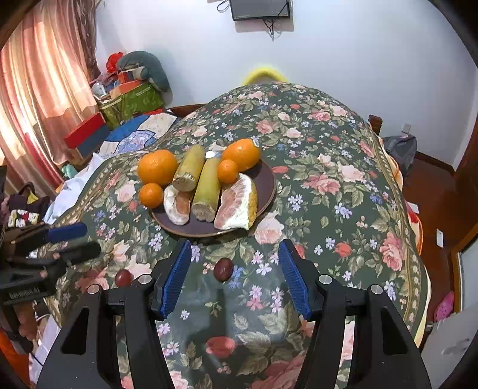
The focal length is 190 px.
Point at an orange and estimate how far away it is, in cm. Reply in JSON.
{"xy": [243, 151], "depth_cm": 26.8}
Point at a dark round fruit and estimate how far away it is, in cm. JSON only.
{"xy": [224, 266], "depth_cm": 18.7}
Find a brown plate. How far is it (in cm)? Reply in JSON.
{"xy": [261, 173], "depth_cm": 28.5}
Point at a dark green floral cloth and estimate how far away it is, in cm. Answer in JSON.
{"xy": [238, 332], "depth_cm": 14.6}
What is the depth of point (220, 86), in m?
1.341
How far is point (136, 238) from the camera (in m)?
0.239
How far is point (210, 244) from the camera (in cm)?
22.5
